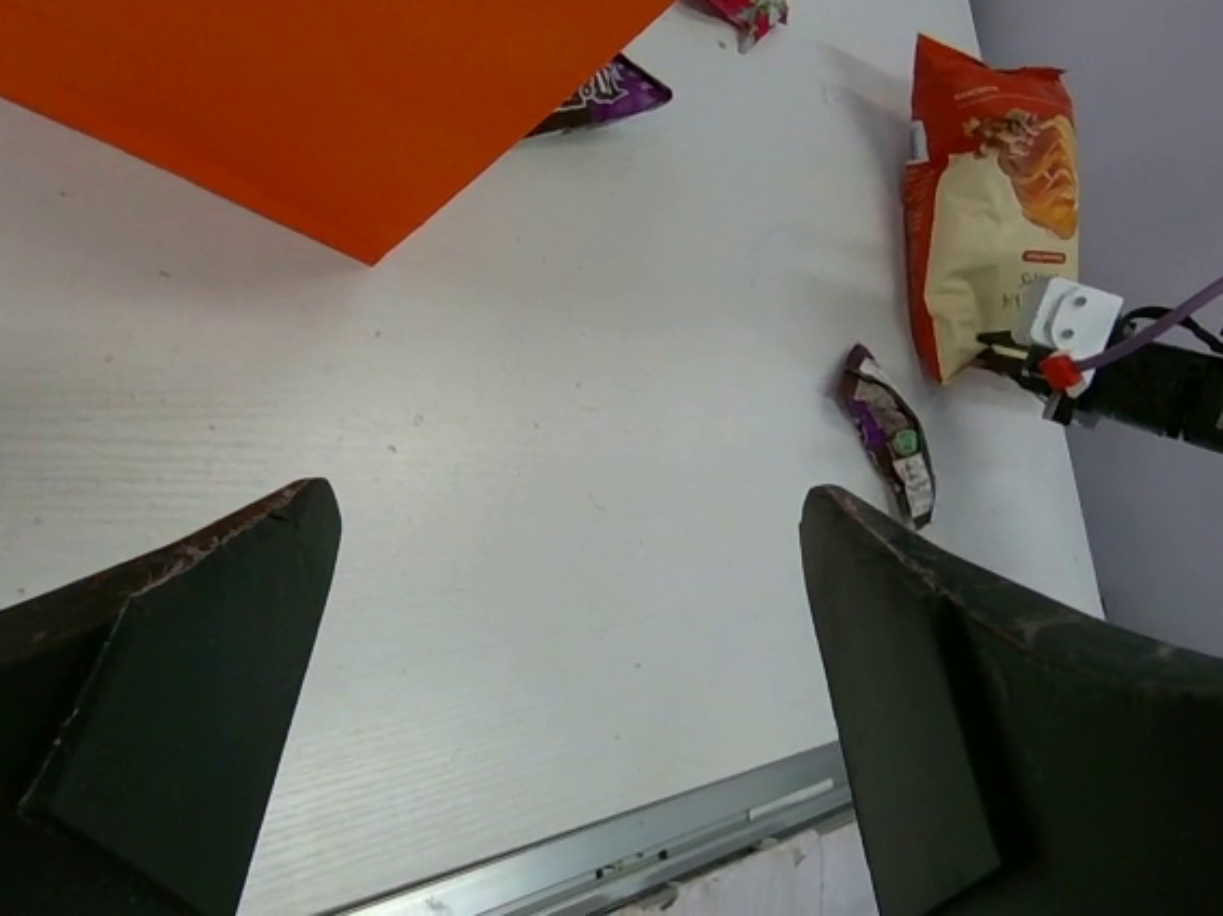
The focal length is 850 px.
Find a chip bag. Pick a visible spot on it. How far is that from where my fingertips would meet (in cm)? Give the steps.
Where the fingertips would meet: pixel (564, 501), depth ≈ 14.9 cm
Chip bag: pixel (992, 158), depth ≈ 62.8 cm
Ahead = object depth - fingertip depth = 62.8 - 14.9 = 47.9 cm
Right of the fingertips ≈ 30.2 cm
Down from the fingertips ≈ -20.1 cm
Total distance = √(ahead² + right² + down²) = √(47.9² + 30.2² + (-20.1)²) = 60.1 cm
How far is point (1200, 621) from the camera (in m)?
0.745
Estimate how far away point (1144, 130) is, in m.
0.783
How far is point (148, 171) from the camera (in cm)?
35.9
